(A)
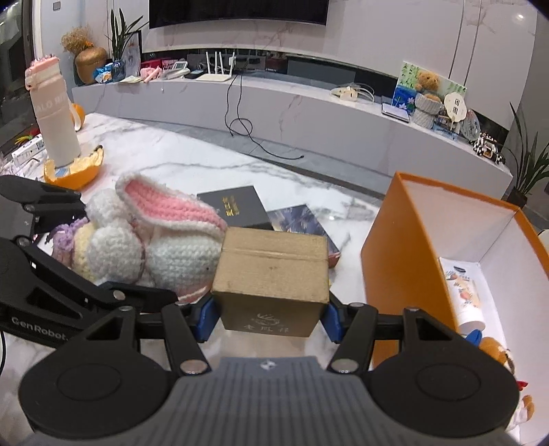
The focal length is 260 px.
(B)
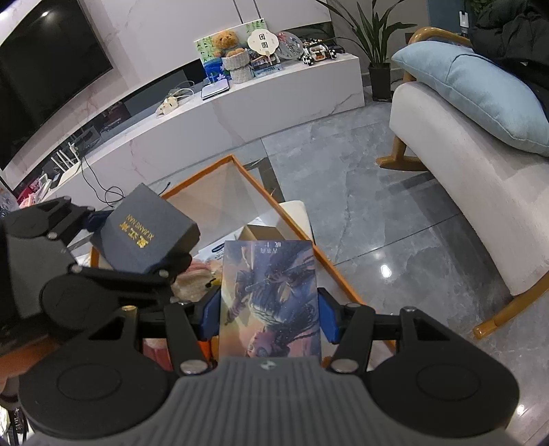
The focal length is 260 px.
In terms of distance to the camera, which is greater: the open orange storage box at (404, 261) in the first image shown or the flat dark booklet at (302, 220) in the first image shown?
the flat dark booklet

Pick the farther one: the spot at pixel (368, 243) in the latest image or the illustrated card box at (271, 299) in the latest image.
The spot at pixel (368, 243) in the latest image is further.

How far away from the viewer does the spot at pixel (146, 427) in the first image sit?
Its depth is about 3.4 centimetres.

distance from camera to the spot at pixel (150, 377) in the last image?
It's about 4.7 centimetres away.

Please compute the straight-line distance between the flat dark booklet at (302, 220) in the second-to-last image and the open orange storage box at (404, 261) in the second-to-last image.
They're about 13.9 centimetres apart.

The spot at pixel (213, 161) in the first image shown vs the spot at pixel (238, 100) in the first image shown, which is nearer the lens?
The closer one is the spot at pixel (213, 161) in the first image shown.

